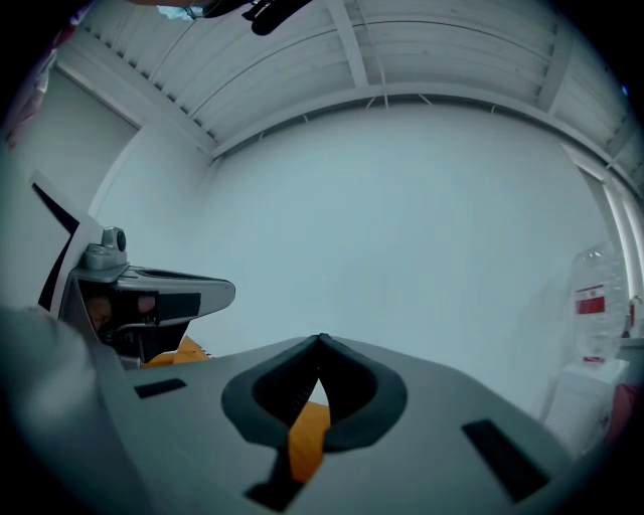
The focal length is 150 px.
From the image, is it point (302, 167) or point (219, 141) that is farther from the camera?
point (219, 141)

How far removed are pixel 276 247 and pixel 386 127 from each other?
1.017 metres

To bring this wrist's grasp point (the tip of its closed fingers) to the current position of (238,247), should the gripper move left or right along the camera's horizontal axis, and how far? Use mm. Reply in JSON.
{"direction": "left", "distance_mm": 508}

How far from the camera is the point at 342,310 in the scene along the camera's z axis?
0.564 metres

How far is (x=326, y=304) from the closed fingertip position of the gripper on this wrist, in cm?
50.3

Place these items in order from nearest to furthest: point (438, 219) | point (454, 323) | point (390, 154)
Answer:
point (454, 323) → point (438, 219) → point (390, 154)

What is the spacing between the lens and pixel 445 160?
1.867ft

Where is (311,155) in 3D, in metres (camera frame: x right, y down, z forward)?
(-0.077, -0.677, 0.883)

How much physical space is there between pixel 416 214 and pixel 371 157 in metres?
0.418

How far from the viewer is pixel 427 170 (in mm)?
593

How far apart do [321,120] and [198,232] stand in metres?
1.409

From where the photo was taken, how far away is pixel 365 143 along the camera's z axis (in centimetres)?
76.3

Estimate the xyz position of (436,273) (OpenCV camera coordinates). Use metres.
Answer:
(0.416, 0.054, 0.485)

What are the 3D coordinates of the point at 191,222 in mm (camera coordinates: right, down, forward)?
(-1299, -353, 1205)

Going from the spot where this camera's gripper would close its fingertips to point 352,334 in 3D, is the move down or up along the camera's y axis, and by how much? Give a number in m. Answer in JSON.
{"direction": "down", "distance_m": 0.229}

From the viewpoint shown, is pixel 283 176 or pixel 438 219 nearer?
pixel 438 219

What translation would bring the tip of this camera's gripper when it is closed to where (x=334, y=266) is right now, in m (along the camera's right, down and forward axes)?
(0.054, -0.022, 0.522)

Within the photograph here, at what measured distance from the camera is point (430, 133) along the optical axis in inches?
24.99

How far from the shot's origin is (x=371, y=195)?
25.94 inches

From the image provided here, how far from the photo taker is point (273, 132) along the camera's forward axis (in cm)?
118.1

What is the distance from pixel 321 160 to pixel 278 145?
543 millimetres

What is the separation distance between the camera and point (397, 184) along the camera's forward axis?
62.8 cm

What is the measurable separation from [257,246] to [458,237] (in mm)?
960

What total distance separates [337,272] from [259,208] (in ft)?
2.152

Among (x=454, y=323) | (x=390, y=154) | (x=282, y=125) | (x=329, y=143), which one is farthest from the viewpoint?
(x=282, y=125)

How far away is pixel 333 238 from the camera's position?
66.4cm
